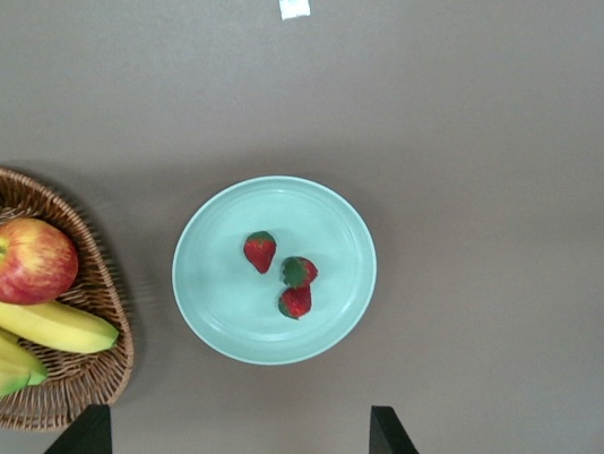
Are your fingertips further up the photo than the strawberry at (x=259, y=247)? no
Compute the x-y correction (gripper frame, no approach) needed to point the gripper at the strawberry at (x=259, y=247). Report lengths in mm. 1 millimeter right; 43 millimeters up
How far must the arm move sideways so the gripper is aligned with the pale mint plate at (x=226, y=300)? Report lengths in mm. 34 millimeters left
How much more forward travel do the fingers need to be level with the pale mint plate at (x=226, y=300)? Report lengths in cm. approximately 28.7 centimeters
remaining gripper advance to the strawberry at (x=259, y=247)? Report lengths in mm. approximately 246 millimeters
